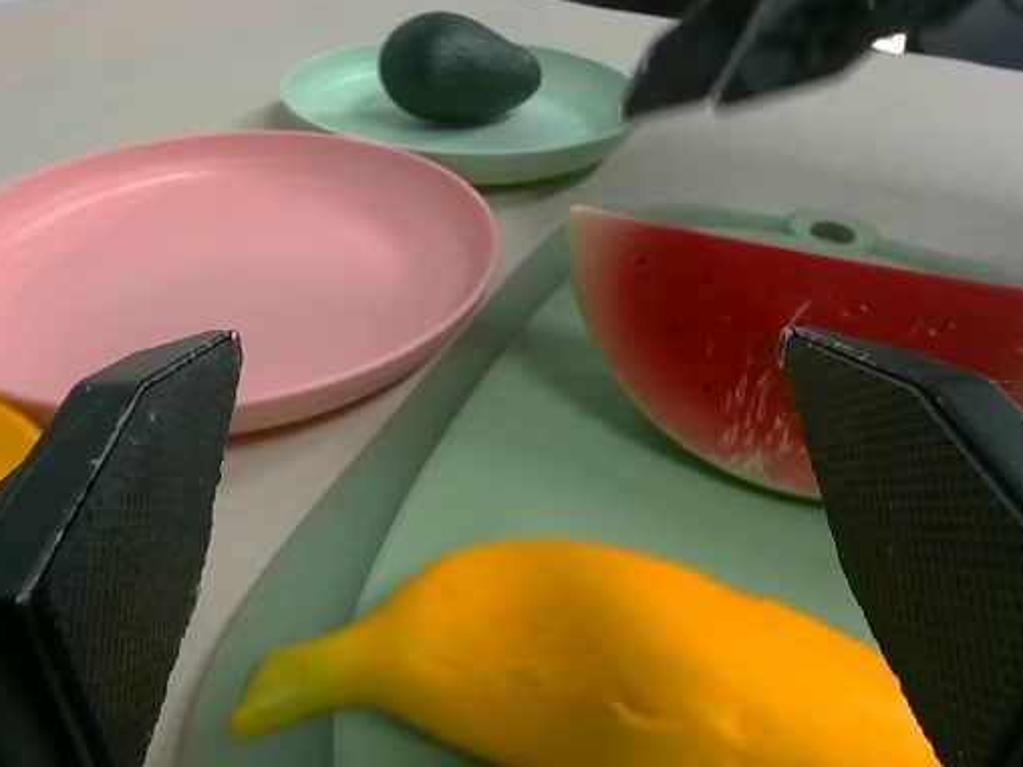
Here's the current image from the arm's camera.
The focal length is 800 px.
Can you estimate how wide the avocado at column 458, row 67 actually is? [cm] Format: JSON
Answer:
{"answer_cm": 7}
